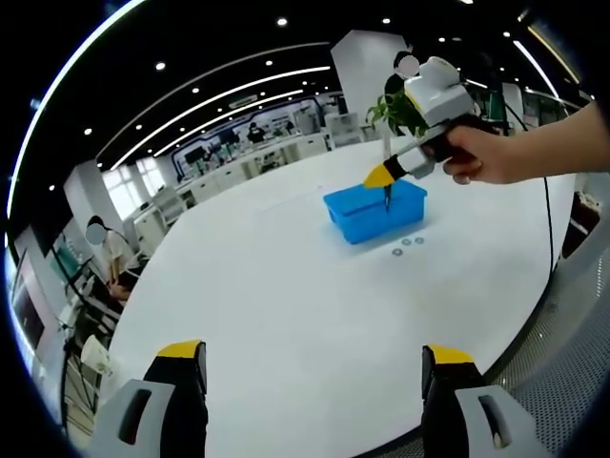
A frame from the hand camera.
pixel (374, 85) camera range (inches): 87.7
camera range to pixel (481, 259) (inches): 8.7
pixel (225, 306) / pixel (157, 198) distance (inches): 113.9
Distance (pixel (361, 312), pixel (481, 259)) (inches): 7.7
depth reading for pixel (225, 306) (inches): 11.3
